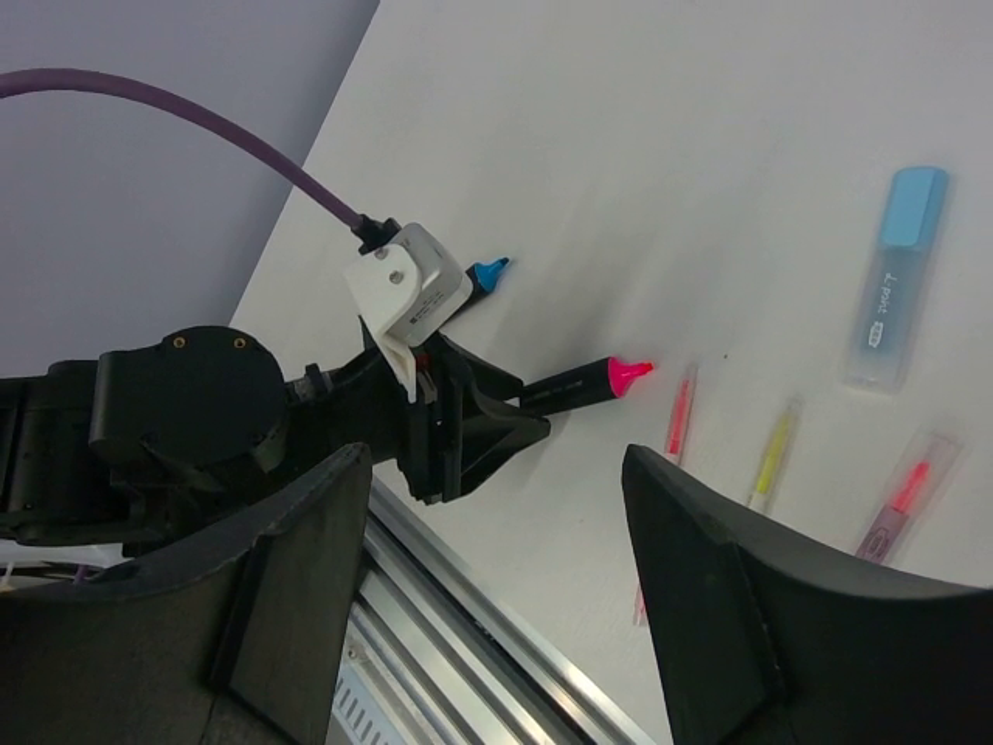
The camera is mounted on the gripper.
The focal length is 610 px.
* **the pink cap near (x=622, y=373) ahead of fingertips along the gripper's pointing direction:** 0.166 m
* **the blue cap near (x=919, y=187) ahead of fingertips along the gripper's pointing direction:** 0.185 m
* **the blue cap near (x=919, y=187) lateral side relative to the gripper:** right
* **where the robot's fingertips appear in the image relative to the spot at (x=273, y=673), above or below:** above
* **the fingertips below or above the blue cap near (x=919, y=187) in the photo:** below
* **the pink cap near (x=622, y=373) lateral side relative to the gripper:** right
